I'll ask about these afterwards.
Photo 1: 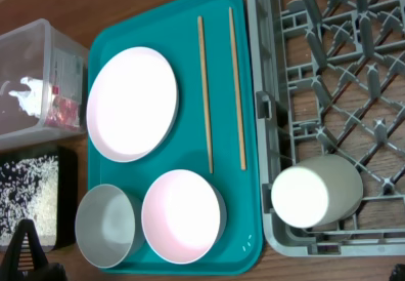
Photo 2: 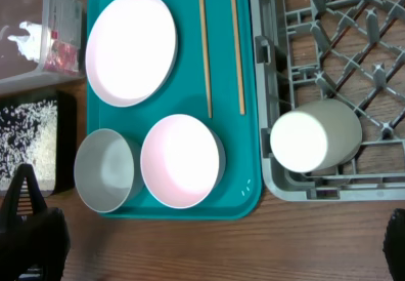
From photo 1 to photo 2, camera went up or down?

down

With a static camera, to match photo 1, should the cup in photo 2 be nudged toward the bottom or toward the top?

toward the bottom

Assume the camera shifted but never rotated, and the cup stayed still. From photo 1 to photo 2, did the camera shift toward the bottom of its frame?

yes

